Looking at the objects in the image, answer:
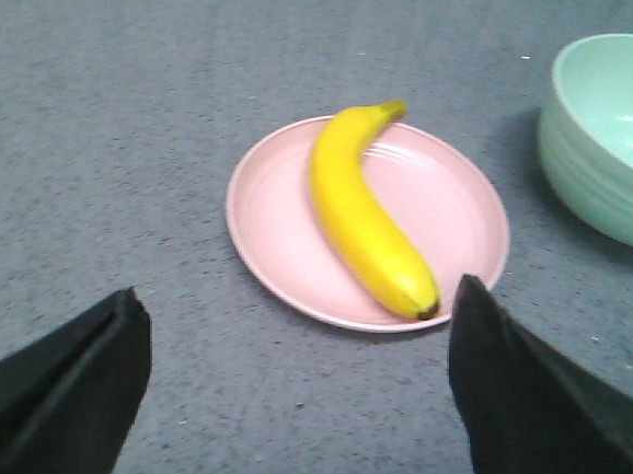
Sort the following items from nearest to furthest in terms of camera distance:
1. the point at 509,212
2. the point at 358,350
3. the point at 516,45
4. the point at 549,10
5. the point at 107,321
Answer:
1. the point at 107,321
2. the point at 358,350
3. the point at 509,212
4. the point at 516,45
5. the point at 549,10

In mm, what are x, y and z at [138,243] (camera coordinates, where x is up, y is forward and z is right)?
(-4, 365, -120)

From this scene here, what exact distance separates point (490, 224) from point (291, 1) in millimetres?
366

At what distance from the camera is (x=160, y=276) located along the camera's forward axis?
0.350m

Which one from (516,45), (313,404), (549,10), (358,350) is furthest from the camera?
(549,10)

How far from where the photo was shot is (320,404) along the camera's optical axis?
0.309 meters

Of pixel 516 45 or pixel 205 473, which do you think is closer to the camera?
pixel 205 473

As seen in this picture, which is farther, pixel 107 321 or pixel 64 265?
pixel 64 265

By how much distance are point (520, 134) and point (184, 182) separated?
0.303m

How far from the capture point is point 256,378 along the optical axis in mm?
314

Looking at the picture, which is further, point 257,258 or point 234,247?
point 234,247

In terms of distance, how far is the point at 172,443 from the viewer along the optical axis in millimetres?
287

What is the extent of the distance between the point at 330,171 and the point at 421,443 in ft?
0.587

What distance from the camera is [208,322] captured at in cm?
33.3

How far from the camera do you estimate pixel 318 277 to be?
0.360 m

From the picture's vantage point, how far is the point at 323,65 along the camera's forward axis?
0.528 m

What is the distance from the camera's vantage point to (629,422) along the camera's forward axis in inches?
2.81

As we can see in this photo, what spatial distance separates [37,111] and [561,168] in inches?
16.05

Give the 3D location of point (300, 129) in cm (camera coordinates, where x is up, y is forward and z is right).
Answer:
(8.5, 42.3, -1.3)

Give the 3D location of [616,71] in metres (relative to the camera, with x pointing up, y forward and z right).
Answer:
(0.139, 0.449, 0.251)

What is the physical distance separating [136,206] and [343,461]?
0.726 ft

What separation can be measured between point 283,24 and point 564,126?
12.92 inches

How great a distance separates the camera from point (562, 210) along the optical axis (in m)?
0.432
